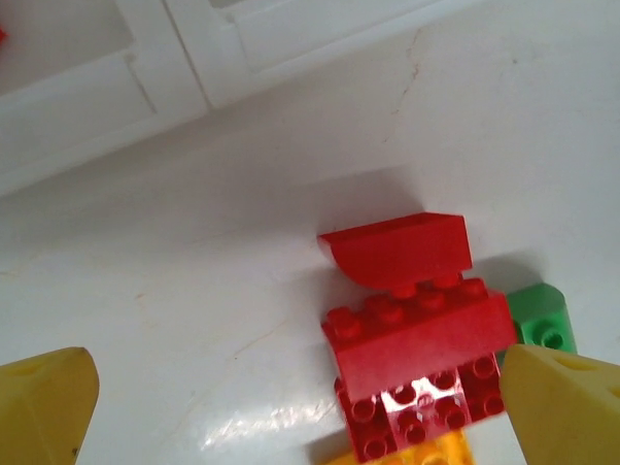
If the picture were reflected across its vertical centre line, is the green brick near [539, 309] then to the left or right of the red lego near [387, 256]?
left
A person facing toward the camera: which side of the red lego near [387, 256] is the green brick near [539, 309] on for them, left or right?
left
